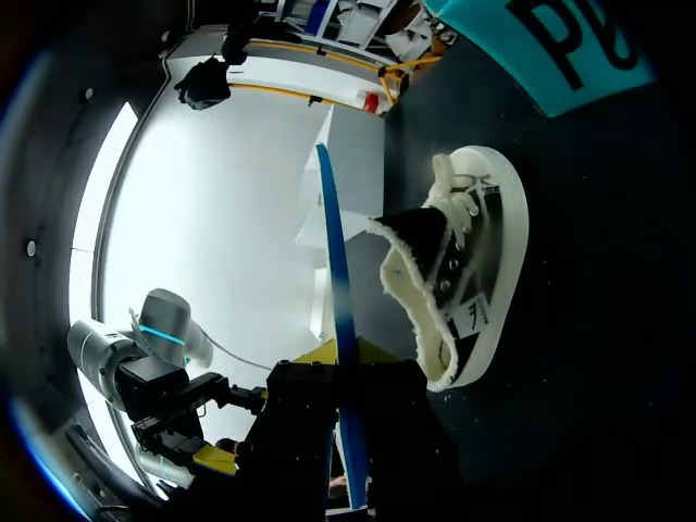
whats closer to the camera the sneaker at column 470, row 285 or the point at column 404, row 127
It looks like the sneaker at column 470, row 285 is nearer.

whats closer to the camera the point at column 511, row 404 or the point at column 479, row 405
It looks like the point at column 511, row 404 is nearer.

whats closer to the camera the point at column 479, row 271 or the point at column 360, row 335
It looks like the point at column 479, row 271 is nearer.

